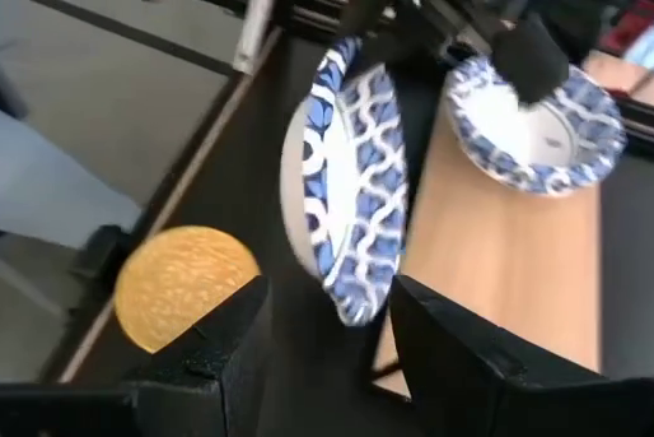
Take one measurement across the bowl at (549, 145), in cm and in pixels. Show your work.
Real size ≈ 17.9 cm
Edge pixels: (451, 119), (625, 138)
Apparent size = √((625 - 451)² + (138 - 119)²) = 175 px
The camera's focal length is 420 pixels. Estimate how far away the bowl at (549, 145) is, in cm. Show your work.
Depth = focal length × real size / apparent size = 420 × 17.9 / 175 = 43.0 cm
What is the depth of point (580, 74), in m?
0.464
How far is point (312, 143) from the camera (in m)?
0.199
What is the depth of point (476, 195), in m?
0.464
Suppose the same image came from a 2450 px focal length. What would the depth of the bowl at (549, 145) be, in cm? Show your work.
Depth = focal length × real size / apparent size = 2450 × 17.9 / 175 = 250.6 cm
